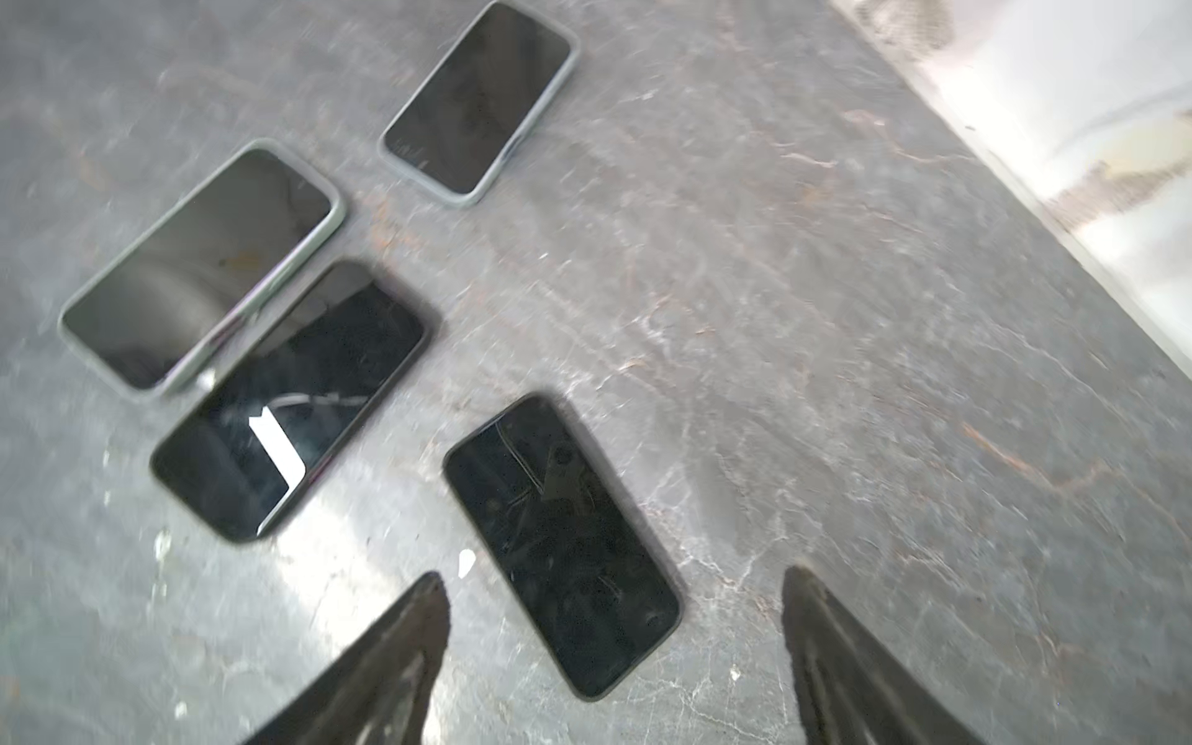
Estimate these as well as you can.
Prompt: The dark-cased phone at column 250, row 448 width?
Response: Around 2.9 in across.

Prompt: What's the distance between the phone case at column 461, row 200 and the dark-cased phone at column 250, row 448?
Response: 7.1 in or so.

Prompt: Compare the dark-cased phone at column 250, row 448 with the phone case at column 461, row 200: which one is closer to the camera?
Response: The dark-cased phone is nearer the lens.

